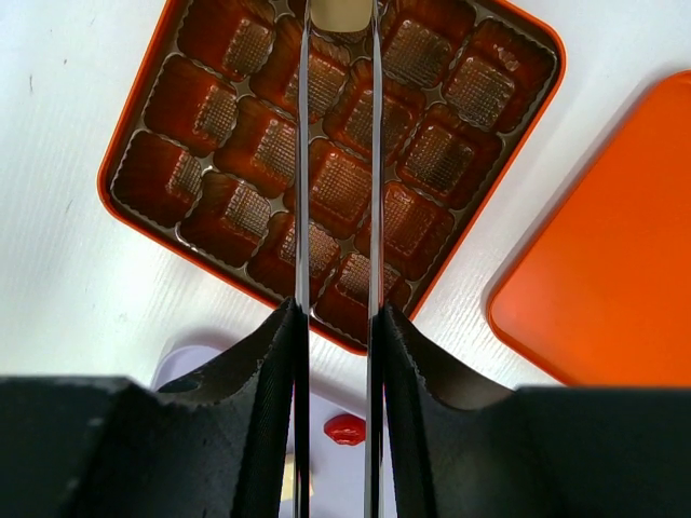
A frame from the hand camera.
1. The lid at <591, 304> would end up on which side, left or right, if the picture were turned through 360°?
Right
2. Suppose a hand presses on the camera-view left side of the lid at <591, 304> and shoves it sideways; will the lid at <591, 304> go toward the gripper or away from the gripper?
Away from the gripper
